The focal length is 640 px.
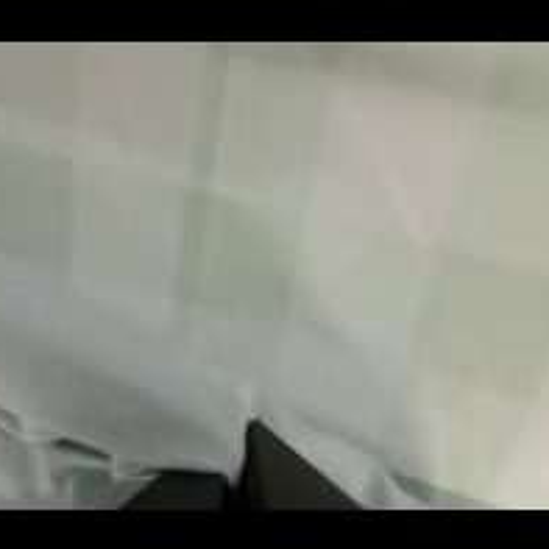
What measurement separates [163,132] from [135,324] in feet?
0.233

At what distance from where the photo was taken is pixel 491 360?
0.656 ft

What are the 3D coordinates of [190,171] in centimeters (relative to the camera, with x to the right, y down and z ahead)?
(-2.7, -3.4, 21.0)

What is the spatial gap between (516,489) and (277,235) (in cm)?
11.3

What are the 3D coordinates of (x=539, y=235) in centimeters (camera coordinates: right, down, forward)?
(7.5, -1.1, 18.7)

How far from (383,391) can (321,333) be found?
0.028m

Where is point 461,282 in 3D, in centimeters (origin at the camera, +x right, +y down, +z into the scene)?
(5.6, 0.3, 19.7)

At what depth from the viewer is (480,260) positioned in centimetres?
19.3

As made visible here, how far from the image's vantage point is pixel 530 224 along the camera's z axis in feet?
0.614

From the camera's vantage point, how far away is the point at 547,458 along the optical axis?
0.203 meters

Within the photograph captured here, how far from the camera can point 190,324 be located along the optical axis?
0.747ft

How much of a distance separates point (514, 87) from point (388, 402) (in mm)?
103

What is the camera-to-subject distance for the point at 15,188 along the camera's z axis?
0.751 feet

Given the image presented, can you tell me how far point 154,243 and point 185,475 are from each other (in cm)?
9.6

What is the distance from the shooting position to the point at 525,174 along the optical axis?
7.26 inches

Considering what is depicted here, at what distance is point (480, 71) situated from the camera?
0.180 metres

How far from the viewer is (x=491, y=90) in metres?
0.181

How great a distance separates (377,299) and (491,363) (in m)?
0.040
